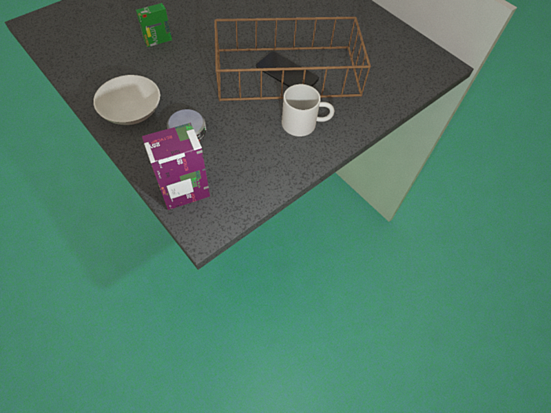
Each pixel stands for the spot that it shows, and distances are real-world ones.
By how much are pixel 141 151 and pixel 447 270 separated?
136.2 centimetres

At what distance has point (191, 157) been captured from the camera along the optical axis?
746 mm

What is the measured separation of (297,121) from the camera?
0.927 m

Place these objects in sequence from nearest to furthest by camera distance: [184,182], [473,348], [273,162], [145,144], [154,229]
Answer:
1. [145,144]
2. [184,182]
3. [273,162]
4. [473,348]
5. [154,229]

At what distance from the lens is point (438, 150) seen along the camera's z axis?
2.066 meters

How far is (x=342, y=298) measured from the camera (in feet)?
5.432

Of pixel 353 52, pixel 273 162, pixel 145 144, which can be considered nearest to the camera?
pixel 145 144

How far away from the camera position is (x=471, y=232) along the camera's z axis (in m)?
1.834

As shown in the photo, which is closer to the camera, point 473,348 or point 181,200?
point 181,200

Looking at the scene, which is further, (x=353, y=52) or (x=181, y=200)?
(x=353, y=52)

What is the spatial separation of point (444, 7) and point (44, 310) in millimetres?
1692

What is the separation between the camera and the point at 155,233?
176.9 centimetres

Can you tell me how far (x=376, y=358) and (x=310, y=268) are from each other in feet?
1.395

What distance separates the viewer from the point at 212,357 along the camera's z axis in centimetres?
152.0

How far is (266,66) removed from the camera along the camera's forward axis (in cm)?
107.4

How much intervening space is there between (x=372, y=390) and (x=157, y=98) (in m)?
1.224

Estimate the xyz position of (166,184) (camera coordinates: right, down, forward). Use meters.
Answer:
(-0.206, -0.041, 0.780)

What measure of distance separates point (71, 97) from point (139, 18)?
0.260 metres

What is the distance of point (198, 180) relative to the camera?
81.0 cm

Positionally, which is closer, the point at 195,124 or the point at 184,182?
the point at 184,182

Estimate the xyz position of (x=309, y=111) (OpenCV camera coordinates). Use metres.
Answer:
(0.074, -0.208, 0.902)

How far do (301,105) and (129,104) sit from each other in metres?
0.413

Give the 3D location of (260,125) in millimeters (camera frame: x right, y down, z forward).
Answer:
(-35, -192, 981)
